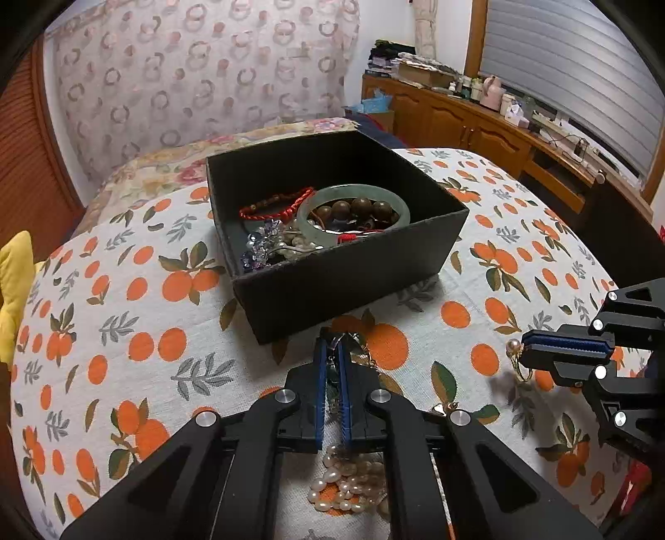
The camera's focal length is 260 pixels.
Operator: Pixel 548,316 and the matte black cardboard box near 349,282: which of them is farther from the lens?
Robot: pixel 548,316
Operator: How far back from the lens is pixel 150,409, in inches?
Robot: 3.9
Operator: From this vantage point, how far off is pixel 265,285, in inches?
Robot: 3.7
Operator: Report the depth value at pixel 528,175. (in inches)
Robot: 36.9
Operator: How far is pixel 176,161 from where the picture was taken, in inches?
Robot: 36.0
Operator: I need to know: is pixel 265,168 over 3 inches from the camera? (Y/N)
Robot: Y.
